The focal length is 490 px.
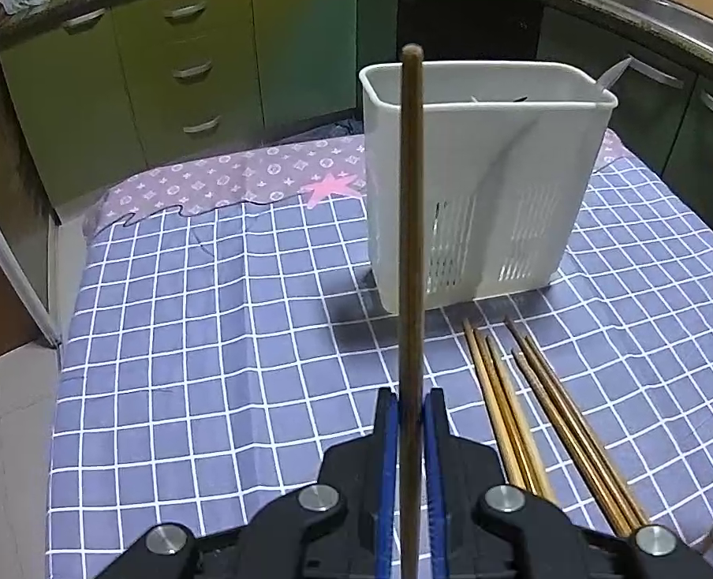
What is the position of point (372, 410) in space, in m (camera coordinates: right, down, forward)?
(0.009, 0.073, 0.287)

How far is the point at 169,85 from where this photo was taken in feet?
4.86

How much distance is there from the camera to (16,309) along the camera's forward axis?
1.13 m

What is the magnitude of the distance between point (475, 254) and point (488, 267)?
0.02 meters

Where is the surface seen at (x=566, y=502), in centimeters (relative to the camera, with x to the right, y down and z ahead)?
(11.6, 12.1, 23.7)

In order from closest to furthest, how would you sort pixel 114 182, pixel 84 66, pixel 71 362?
pixel 71 362 → pixel 84 66 → pixel 114 182

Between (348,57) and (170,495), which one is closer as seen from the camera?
(170,495)

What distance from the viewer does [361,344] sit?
1.055ft

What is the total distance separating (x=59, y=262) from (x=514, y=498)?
5.767 ft

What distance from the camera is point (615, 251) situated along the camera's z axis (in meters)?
0.38

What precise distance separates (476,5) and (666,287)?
1034 mm

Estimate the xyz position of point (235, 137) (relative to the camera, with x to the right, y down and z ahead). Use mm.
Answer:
(-474, -578, 1767)

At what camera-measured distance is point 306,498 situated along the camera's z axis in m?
0.08

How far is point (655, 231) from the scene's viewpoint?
0.40 m

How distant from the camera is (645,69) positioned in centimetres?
72.3

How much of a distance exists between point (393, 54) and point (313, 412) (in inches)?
59.38

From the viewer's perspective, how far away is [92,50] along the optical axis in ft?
4.12

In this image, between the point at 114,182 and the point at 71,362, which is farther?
the point at 114,182

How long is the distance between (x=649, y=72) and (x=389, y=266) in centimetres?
76.8

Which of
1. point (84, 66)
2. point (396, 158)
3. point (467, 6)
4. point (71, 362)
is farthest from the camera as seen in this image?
point (84, 66)

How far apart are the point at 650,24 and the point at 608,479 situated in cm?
89.0

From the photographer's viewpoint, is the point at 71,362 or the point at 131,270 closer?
the point at 71,362

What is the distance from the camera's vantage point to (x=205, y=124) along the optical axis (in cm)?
166.0
